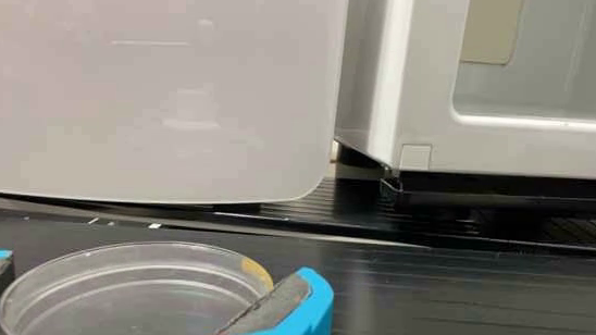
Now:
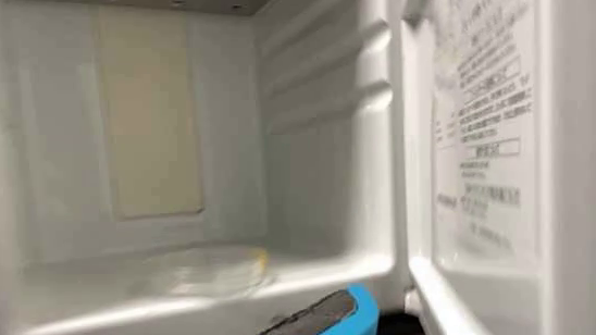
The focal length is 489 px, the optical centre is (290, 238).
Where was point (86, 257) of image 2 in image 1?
hidden
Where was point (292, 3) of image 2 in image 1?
out of view
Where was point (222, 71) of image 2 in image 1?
out of view
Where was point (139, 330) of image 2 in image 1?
[550, 138]
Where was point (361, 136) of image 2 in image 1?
out of view
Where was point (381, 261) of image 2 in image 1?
out of view
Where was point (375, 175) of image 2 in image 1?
out of view
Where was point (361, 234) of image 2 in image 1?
out of view
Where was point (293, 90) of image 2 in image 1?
out of view
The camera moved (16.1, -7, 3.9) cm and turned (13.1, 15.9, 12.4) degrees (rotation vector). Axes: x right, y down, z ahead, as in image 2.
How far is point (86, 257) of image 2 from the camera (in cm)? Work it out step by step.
Match in image 1: hidden, so can't triangulate
Depth by eye ≈ 55.7 cm
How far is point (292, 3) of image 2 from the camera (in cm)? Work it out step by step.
Match in image 1: out of view, so can't triangulate
Depth by eye ≈ 48.7 cm
